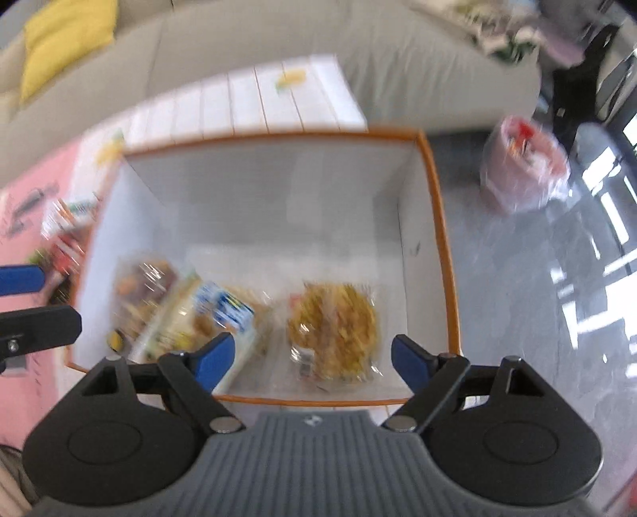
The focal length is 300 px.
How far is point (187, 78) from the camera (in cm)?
45.3
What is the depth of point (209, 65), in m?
0.458
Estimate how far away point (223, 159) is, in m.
0.269
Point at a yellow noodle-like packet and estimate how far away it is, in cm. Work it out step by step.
Position in the image: (335, 322)
Opposite edges: (331, 380), (335, 283)
Apparent size = √((335 - 331)² + (380 - 283)²) = 97 px
True size ≈ 8.7 cm
Distance = focal length × true size / apparent size = 300 × 8.7 / 97 = 26.9 cm
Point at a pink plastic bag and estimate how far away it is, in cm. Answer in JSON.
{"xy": [522, 167], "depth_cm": 55.1}
